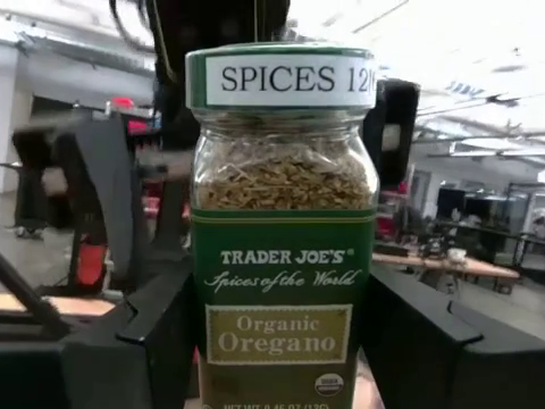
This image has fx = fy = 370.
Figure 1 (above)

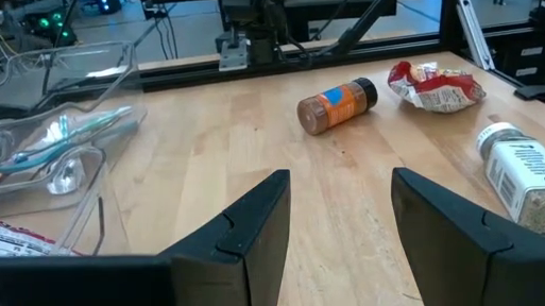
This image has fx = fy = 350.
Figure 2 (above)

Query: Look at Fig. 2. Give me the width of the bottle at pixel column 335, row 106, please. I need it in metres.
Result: 0.044m
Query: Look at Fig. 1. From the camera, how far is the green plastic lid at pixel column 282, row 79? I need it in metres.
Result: 0.073m
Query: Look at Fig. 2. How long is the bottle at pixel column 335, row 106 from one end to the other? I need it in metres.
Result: 0.109m
